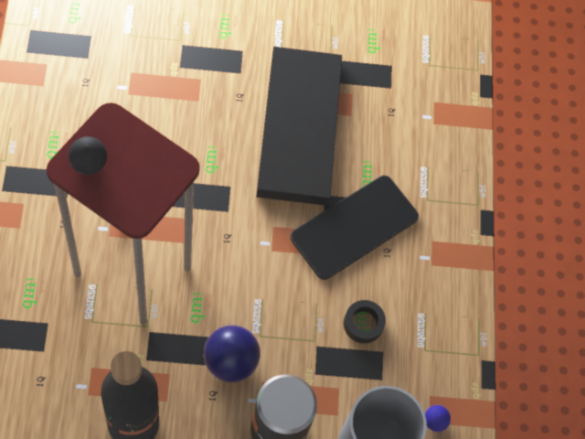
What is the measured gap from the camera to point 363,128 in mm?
1576

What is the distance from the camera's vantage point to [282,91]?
61.40 inches

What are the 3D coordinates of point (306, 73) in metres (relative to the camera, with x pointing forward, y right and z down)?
(1.573, 0.019, -0.191)

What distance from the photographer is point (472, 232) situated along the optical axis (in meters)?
1.529

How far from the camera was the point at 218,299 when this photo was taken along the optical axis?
1462 mm

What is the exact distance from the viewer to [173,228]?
149.5 cm

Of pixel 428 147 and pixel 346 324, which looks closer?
pixel 346 324

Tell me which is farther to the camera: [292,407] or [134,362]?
[292,407]

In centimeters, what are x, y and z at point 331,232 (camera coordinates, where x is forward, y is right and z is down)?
(150.2, 4.9, 1.7)

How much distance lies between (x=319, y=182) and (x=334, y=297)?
0.486ft

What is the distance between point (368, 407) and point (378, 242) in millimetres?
219

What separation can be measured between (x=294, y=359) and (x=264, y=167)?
0.813 ft

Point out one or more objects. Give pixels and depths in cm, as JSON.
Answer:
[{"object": "can", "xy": [283, 409], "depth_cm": 128.9}, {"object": "bottle", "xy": [130, 399], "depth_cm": 122.8}]

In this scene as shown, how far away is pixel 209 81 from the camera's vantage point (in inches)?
62.33

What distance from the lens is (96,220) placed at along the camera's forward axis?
148.9 centimetres

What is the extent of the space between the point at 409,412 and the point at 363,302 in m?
0.161

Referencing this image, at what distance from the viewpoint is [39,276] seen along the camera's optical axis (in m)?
1.454
